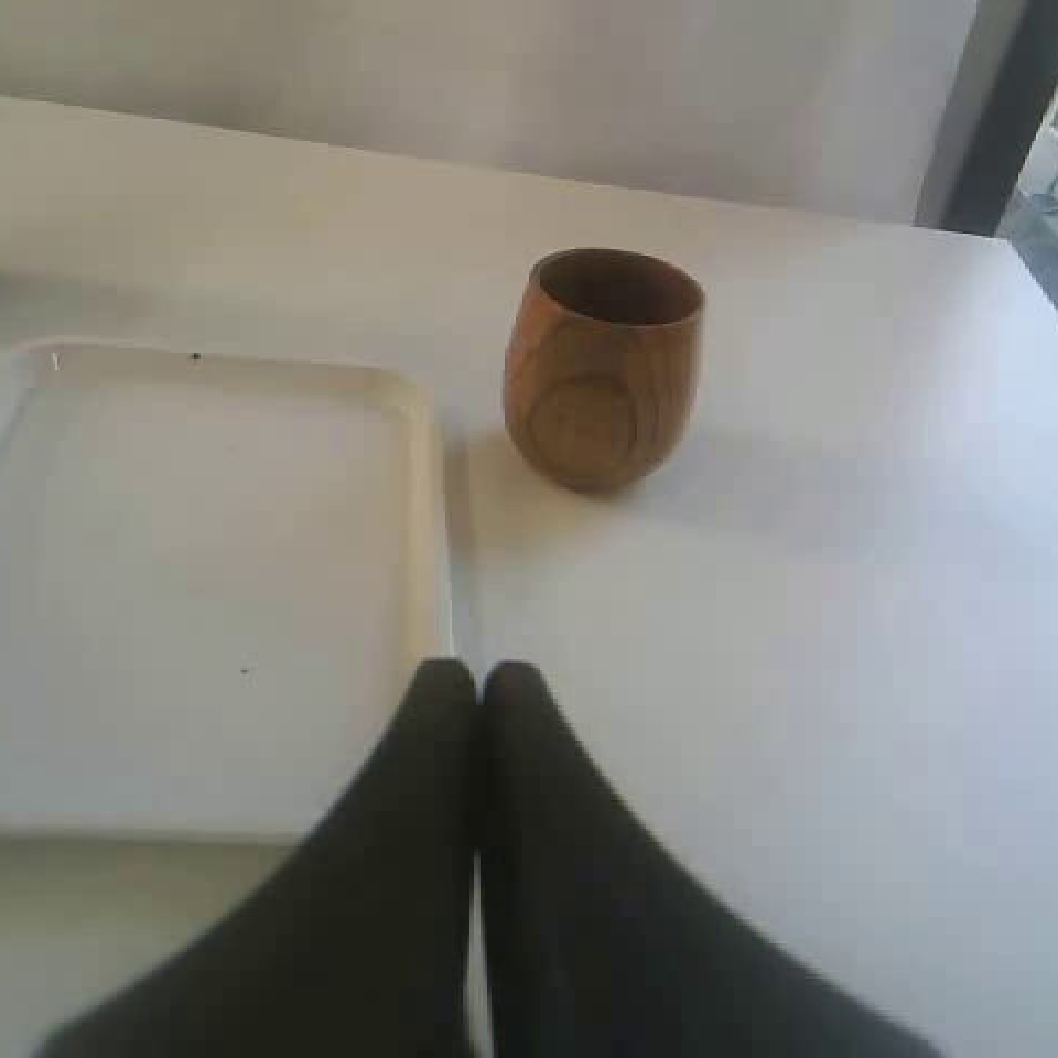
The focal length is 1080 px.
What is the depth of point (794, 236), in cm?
69.7
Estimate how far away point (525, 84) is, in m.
0.699
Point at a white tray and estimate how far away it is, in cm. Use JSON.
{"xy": [153, 605], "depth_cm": 35.6}
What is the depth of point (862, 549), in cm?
42.2
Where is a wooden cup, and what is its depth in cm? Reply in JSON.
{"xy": [605, 347], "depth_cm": 39.2}
